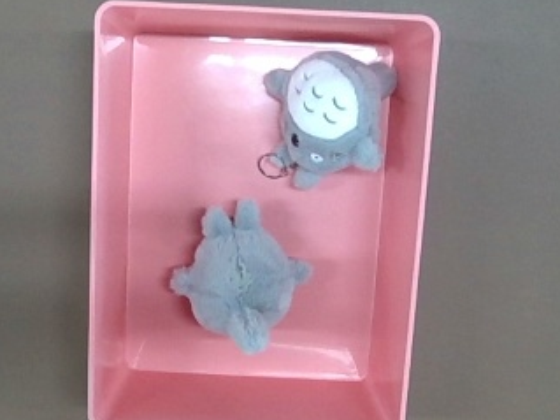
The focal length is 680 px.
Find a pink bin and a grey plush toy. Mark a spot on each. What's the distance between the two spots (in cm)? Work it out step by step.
Pink bin: at (186, 116), depth ≈ 57.9 cm
Grey plush toy: at (241, 280), depth ≈ 53.0 cm
Difference in the image plane ≈ 14.1 cm
Depth difference = 57.9 − 53.0 = 4.9 cm
Straight-line distance = √(difference in the image plane² + depth difference²) = √(14.1² + 4.9²) = 14.9 cm
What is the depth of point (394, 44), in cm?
55.7
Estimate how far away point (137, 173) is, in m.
0.59
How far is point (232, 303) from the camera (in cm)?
53.0
